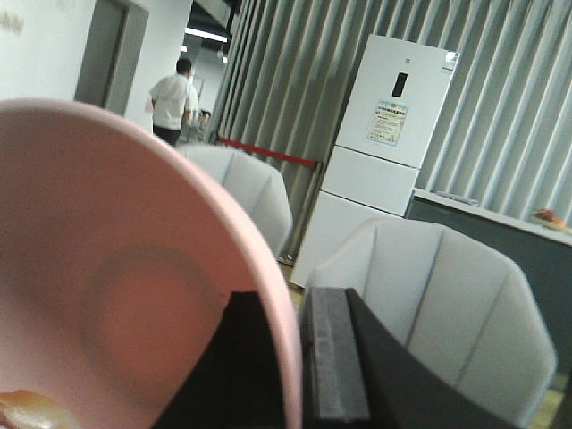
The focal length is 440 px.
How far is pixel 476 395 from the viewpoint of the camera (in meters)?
0.860

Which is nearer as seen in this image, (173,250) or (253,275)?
(253,275)

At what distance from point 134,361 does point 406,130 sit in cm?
286.5

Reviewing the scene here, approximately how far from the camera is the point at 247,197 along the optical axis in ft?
4.760

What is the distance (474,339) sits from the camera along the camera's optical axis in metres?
0.899

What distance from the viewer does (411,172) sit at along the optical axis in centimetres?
284.8

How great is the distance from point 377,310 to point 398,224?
19.9 cm

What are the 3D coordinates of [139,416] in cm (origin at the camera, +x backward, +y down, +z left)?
(-14.8, 7.1, 4.8)

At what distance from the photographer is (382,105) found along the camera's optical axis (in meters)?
2.878

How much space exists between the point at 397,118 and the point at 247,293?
2.900m

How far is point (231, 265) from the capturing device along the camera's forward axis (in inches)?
5.35

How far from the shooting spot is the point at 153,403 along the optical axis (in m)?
0.150

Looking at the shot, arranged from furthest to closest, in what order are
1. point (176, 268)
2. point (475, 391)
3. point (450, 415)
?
point (475, 391), point (176, 268), point (450, 415)

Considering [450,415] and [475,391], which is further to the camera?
[475,391]

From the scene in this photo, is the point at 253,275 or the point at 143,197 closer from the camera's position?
the point at 253,275

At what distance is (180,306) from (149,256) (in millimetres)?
20

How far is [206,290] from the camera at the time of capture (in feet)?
0.483

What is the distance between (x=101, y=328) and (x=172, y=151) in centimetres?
8.6

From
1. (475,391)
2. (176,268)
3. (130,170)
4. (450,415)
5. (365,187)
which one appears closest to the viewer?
(450,415)

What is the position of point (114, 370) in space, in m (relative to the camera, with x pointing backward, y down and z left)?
(-0.155, 0.058, 0.059)

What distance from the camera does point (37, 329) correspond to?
153 millimetres

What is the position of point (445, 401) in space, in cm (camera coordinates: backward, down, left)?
(-7.3, 3.2, -2.7)

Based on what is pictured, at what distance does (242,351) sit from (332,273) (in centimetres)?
84.2
